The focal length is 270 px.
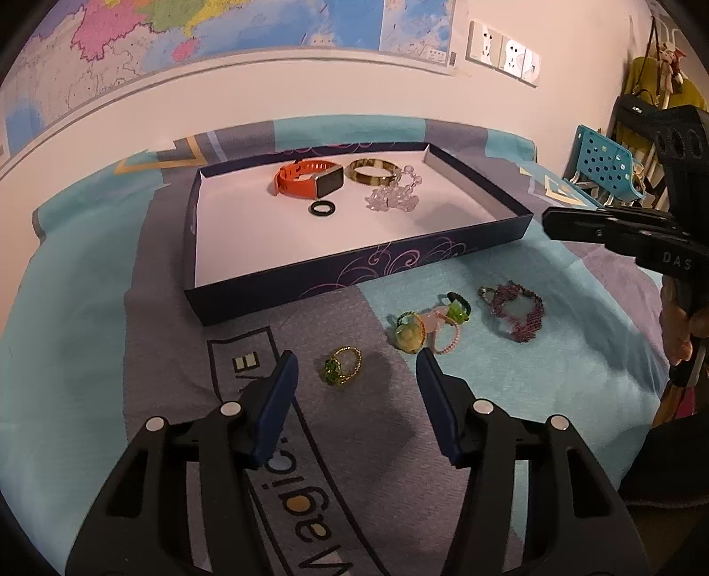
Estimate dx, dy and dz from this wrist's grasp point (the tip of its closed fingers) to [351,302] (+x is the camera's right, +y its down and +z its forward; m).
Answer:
(-0.003, -0.024, 0.041)

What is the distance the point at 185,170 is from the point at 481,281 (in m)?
0.38

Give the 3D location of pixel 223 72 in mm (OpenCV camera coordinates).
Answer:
(-175, -279, 242)

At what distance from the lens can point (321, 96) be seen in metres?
0.33

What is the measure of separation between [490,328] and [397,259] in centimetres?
7.9

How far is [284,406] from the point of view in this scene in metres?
0.09

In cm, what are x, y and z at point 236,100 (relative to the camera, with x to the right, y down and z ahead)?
(-16.3, -25.1, 27.9)

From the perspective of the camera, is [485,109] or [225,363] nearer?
[225,363]

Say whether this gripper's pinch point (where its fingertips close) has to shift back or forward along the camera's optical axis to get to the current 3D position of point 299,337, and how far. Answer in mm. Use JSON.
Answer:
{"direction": "forward", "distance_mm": 20}

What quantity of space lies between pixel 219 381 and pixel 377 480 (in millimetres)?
94

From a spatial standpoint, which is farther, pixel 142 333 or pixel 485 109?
pixel 485 109

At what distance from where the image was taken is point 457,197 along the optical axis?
0.28 m

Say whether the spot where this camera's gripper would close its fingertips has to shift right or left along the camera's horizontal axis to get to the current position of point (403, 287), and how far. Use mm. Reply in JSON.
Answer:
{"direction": "right", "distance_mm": 32}

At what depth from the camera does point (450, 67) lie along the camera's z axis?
34.5 cm

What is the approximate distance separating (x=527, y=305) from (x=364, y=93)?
1.219 feet

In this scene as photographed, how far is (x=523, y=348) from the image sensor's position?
0.15 m

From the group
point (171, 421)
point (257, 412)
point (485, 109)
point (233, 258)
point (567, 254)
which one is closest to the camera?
point (257, 412)

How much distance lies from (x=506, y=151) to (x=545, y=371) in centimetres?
55.2

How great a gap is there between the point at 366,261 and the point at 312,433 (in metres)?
0.10

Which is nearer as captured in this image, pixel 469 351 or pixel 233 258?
pixel 469 351

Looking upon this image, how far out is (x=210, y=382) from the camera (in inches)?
4.87

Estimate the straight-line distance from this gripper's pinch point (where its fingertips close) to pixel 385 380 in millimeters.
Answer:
23

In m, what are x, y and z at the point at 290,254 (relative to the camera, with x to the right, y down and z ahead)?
(-0.049, -0.023, 0.194)

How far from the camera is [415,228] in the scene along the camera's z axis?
0.762ft

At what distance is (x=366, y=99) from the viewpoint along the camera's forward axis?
351mm

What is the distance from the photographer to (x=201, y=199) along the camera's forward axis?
0.759 feet

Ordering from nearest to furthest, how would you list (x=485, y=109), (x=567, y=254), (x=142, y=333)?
(x=142, y=333)
(x=567, y=254)
(x=485, y=109)
